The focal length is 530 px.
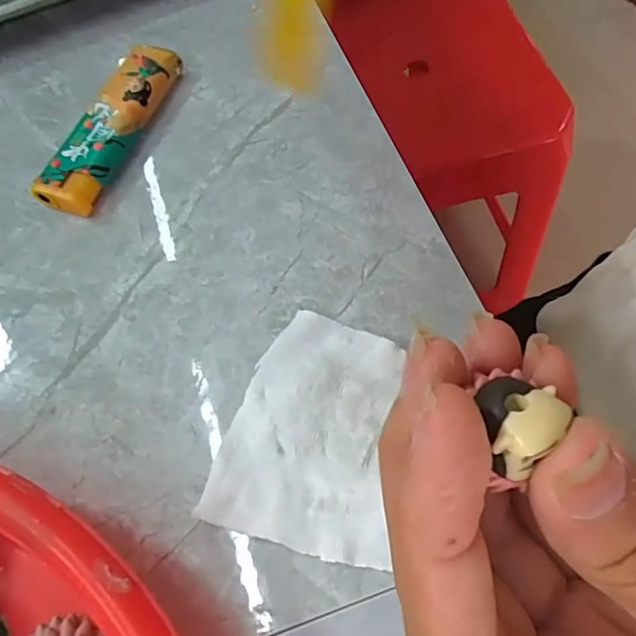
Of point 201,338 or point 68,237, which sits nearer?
point 201,338

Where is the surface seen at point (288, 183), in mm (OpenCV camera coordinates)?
(-11, -49, 190)

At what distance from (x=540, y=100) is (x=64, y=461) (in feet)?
1.837

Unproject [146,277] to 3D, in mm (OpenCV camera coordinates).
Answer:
(-58, -14, 178)

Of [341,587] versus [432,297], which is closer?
[341,587]

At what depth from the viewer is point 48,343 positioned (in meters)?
0.171

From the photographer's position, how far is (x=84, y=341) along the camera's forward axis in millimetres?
169

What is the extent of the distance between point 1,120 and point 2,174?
2.9 centimetres

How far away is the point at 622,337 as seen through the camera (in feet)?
0.962

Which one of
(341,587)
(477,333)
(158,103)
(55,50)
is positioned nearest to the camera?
(477,333)

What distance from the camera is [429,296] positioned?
0.551 ft

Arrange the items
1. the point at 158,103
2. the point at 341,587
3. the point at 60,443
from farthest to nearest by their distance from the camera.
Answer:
1. the point at 158,103
2. the point at 60,443
3. the point at 341,587

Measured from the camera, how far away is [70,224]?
0.622 ft

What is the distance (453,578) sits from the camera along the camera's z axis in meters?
0.076

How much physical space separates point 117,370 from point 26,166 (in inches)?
3.83

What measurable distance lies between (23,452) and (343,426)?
95mm

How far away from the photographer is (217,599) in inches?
5.35

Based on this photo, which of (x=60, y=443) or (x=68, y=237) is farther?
(x=68, y=237)

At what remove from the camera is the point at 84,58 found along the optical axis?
227 mm

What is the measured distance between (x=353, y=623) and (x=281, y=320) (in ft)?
0.283

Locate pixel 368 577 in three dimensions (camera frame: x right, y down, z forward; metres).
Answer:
(0.013, 0.066, 0.135)

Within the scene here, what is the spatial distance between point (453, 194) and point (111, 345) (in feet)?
1.675

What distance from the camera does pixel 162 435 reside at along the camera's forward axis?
15.5 centimetres
